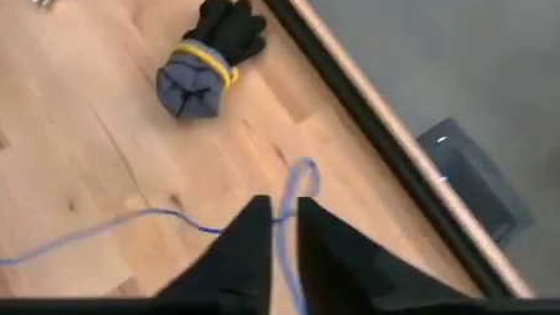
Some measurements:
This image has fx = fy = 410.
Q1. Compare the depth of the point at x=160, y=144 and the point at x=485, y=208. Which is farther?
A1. point at x=485, y=208

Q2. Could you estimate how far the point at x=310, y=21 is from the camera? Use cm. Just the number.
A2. 45.3

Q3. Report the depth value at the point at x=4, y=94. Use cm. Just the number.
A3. 40.4

